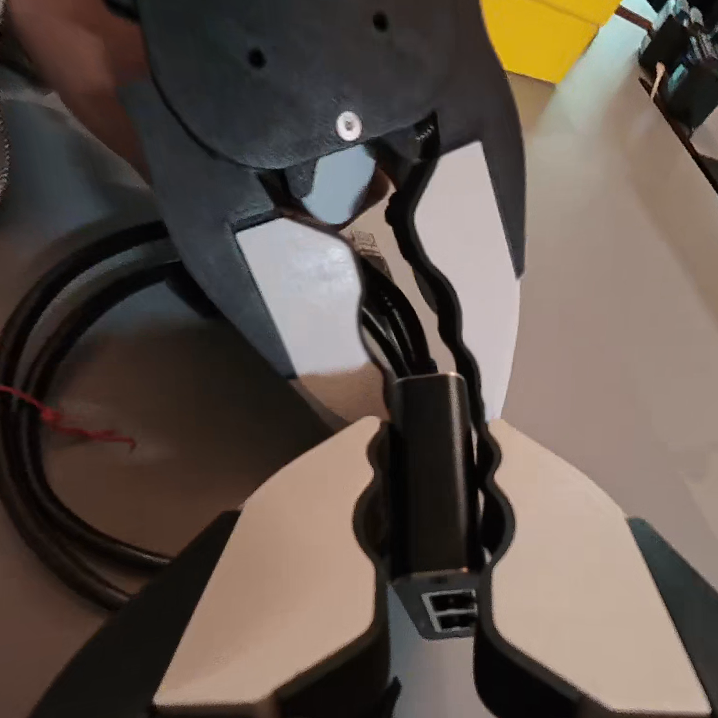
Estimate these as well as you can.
Guess how far the point at (198, 239) is from the lens.

The camera is 14.0 cm from the point at (198, 239).

Need depth of the point at (592, 543) from the camera.

About 8.0 cm from the camera.

How far does the camera sit from the point at (259, 103)?

Looks like 13.3 cm.

How far does the camera sit from the point at (589, 65)?

The point at (589, 65) sits about 55.4 cm away.

For this image, determine the depth of the point at (70, 202).

22.6 cm or so.

How much distance separates the camera from the point at (97, 552)?

That's 14.5 cm.

Please tell me the depth of the point at (298, 37) as seen from the camera.

The depth is 13.3 cm.

